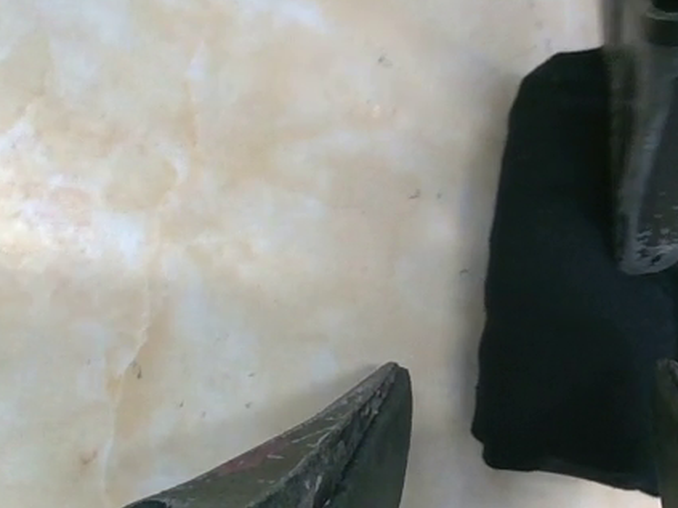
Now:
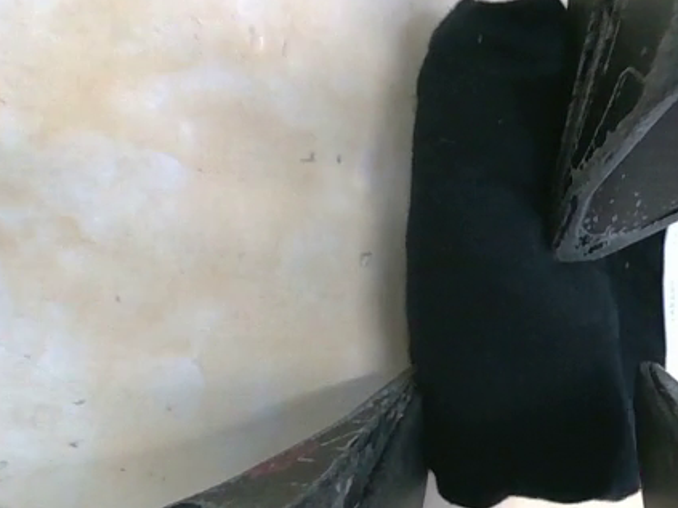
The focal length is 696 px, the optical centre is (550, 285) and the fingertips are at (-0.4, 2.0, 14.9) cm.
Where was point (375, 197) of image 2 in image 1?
[469, 225]
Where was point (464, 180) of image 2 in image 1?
[537, 204]
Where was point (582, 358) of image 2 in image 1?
[629, 359]
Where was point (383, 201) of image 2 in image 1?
[476, 227]
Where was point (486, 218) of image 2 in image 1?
[557, 234]
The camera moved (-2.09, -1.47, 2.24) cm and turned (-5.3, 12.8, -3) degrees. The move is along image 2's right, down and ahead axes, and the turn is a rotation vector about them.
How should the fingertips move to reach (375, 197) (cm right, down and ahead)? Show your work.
Same point in image 1: (469, 225)
Lens distortion: small
With the camera's turn undone = (469, 225) rotated by (5.3, -12.8, 3) degrees = (307, 145)
Shift in x = 307 - 375 = -68 px
Pixels from centre = 307 - 550 = -243 px
Depth = (focal length * move right - pixels from centre * move ahead) / shift = (696 * (-2.09) - (-243) * 2.24) / (-68) = (-1454.64 - (-544.32)) / (-68) = -910.32 / (-68) = 13.4 cm
Right of the camera = (x - centre x) * depth / focal length = (375 - 550) * 13.4 / 696 = -3.4 cm
Down from the camera = (y - centre y) * depth / focal length = (197 - 285) * 13.4 / 696 = -1.7 cm
Offset = (right, down, depth) - fingertips = (-3.4, -1.7, 13.4) - (-0.4, 2.0, 14.9) = (-3.0, -3.7, -1.5) cm
Is that point where the fingertips would close? no
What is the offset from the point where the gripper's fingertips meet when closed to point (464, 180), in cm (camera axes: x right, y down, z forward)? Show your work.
Same point in image 1: (537, 204)
Lens distortion: small
With the camera's turn undone = (537, 204) rotated by (5.3, -12.8, 3) degrees = (383, 129)
Shift in x = 383 - 464 = -81 px
Pixels from centre = 383 - 550 = -167 px
Depth = (focal length * move right - pixels from centre * move ahead) / shift = (696 * (-2.09) - (-167) * 2.24) / (-81) = (-1454.64 - (-374.08)) / (-81) = -1080.56 / (-81) = 13.3 cm
Right of the camera = (x - centre x) * depth / focal length = (464 - 550) * 13.3 / 696 = -1.6 cm
Down from the camera = (y - centre y) * depth / focal length = (180 - 285) * 13.3 / 696 = -2.0 cm
Offset = (right, down, depth) - fingertips = (-1.6, -2.0, 13.3) - (-0.4, 2.0, 14.9) = (-1.2, -4.0, -1.6) cm
Is that point where the fingertips would close? no
